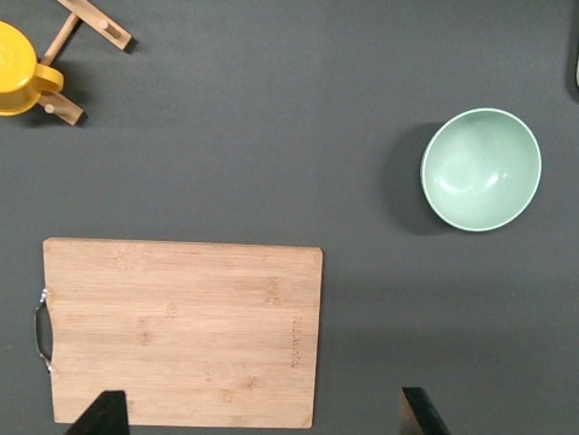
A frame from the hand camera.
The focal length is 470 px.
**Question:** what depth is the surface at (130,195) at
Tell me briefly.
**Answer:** Roughly 56 centimeters from the viewpoint.

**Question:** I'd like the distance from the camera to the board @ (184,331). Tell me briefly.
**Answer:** Approximately 57 centimeters.

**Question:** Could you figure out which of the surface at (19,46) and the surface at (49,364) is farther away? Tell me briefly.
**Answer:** Farther: the surface at (49,364)

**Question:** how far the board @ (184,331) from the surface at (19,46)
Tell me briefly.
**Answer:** I'd say 35 centimeters.

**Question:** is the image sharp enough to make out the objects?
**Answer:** Yes, the main objects are in clear focus.

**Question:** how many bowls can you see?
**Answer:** There is one bowl.

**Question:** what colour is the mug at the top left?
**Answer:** Yellow

